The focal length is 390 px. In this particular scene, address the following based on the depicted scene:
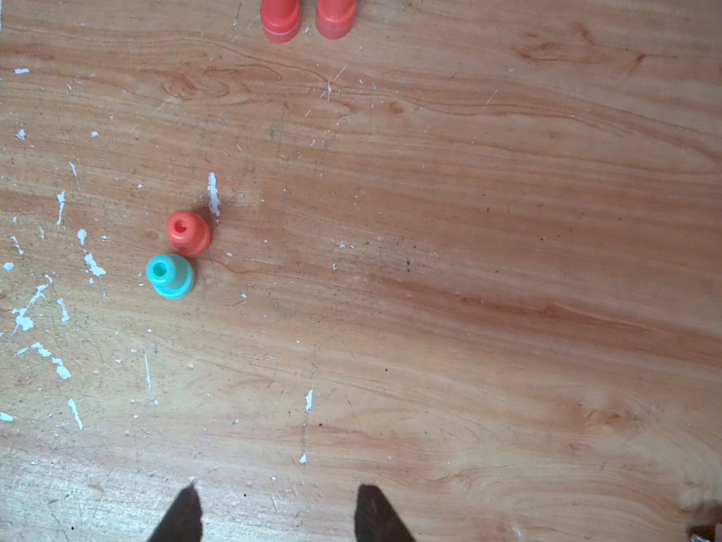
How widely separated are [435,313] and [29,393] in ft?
0.872

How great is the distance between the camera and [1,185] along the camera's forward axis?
0.220m

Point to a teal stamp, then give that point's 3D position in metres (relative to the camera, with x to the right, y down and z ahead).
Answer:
(169, 276), at (-0.108, 0.003, 0.204)

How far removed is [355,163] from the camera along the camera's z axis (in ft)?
0.889

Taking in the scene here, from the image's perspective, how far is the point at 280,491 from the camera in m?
0.233

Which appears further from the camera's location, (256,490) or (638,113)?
(638,113)

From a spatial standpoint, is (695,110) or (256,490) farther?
(695,110)

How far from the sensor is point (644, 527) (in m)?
0.276

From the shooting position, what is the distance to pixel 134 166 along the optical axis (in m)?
0.240

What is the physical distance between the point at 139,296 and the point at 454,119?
23.9cm

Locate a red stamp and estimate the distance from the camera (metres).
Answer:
(188, 234), 0.209 metres

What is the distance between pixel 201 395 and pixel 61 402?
9.0 centimetres

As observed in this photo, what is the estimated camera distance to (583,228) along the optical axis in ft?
0.969

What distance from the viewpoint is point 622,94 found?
1.031 ft

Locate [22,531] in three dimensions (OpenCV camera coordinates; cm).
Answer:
(-20.6, 15.0, 19.7)

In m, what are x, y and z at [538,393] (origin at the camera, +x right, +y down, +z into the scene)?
(0.109, 0.073, 0.274)

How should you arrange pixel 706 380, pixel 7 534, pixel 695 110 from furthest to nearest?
pixel 695 110, pixel 706 380, pixel 7 534

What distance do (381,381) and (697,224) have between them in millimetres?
232

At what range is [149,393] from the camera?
0.224 m
